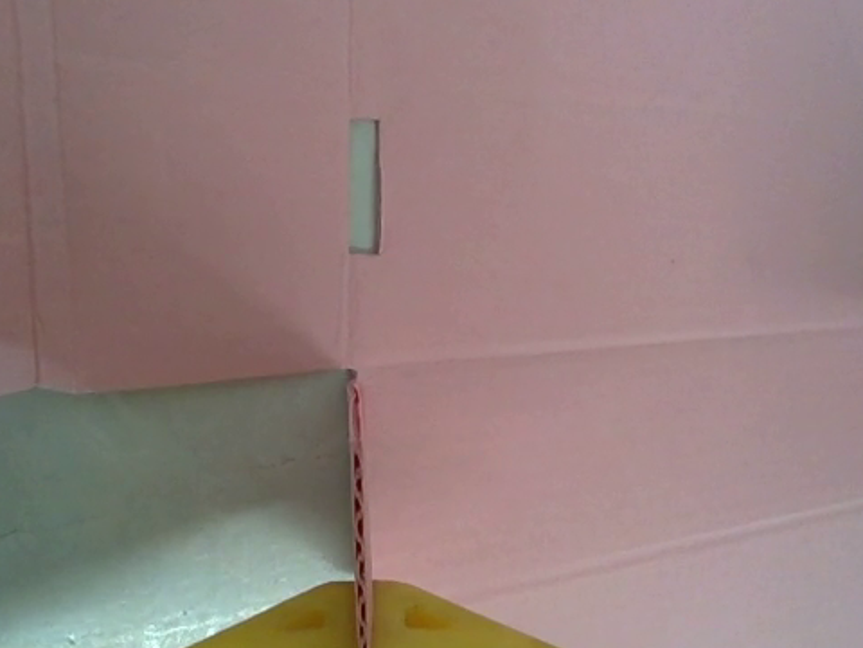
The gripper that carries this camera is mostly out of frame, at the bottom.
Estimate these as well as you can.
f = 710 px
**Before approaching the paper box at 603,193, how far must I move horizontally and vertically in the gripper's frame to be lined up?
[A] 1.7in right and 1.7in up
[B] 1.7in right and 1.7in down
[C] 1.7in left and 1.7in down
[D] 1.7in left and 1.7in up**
[A]

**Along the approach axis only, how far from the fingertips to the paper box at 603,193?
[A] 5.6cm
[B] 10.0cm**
[A]

